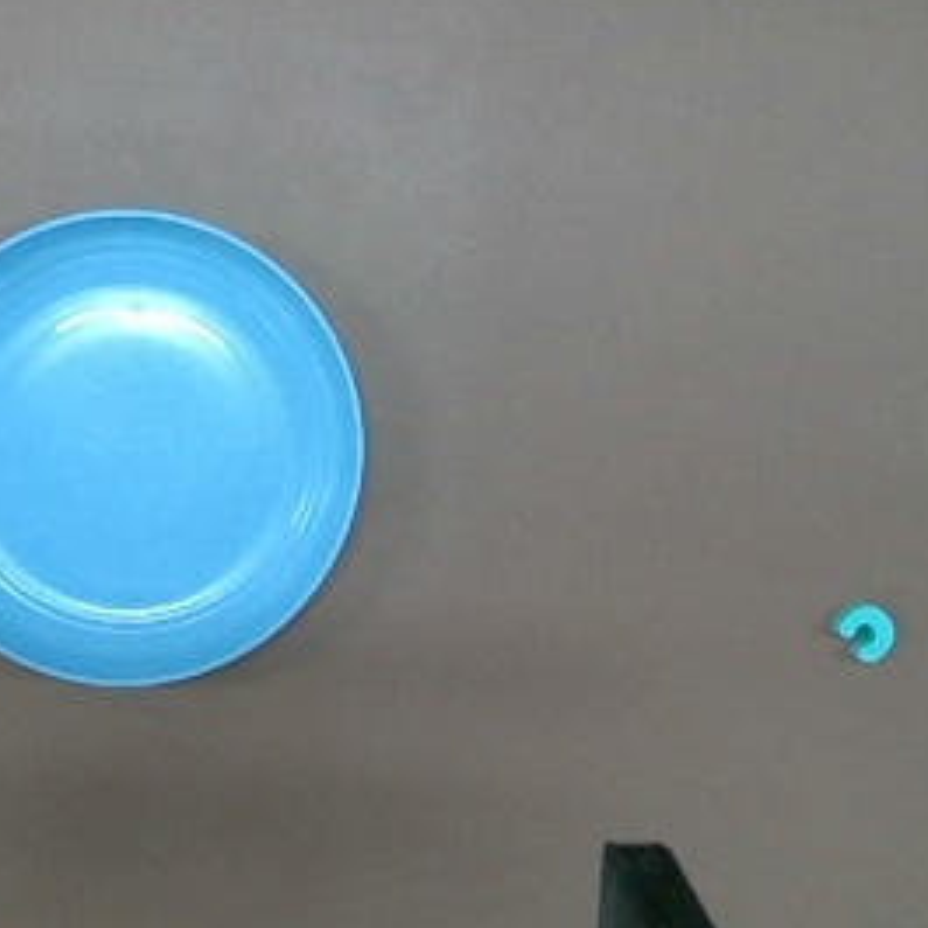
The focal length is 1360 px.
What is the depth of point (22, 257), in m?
0.566
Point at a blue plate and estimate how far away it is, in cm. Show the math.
Pixel: (120, 428)
Edges: (124, 211), (124, 684)
Size in pixels = 684 - 211 = 473 px
Real size ≈ 19.8 cm
Depth = focal length · real size / size in pixels = 1360 · 19.8 / 473 = 56.9 cm
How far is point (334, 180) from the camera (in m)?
0.587
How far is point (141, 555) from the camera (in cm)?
57.7
